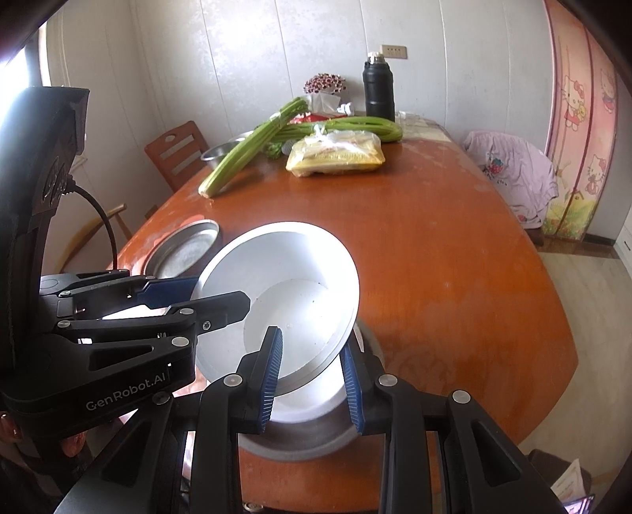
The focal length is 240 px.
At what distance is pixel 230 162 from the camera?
51.1cm

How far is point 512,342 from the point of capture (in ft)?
0.637

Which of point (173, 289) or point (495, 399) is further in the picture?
point (495, 399)

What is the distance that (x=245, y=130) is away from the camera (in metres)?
1.178

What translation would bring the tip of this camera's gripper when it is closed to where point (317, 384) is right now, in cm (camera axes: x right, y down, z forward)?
(0.3, 4.0, 2.3)

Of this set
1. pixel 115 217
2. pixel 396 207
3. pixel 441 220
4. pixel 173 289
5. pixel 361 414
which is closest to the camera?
pixel 361 414

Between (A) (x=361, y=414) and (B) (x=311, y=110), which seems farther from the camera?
(B) (x=311, y=110)

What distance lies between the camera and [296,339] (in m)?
0.163

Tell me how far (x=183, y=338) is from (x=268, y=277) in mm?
106

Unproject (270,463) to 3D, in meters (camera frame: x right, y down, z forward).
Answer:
(-0.035, 0.167, 0.160)

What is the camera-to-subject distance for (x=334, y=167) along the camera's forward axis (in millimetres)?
479

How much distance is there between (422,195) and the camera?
412 mm

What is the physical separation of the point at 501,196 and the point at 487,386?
0.416 metres

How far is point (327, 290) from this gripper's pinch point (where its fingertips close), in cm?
4.8

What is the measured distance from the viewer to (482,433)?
0.048 meters

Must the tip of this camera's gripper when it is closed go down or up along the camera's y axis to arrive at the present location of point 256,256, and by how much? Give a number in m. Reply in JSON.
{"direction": "up", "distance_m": 0.047}

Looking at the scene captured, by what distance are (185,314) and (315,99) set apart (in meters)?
0.768

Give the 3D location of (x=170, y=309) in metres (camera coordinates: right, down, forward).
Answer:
(-0.068, 0.018, 0.102)

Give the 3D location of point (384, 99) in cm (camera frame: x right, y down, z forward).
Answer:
(23.6, -55.6, 62.4)

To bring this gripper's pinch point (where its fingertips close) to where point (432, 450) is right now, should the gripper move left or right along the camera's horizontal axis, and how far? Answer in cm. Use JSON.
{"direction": "right", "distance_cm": 7.6}

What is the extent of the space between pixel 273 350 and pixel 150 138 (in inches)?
63.20

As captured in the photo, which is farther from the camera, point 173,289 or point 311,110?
point 311,110

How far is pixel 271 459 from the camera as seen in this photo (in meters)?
0.131

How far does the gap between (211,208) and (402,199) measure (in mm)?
390

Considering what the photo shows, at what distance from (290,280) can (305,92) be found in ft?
3.691

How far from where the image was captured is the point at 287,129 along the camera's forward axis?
59.2 centimetres

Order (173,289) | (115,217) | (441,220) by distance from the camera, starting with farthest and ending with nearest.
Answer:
1. (115,217)
2. (441,220)
3. (173,289)
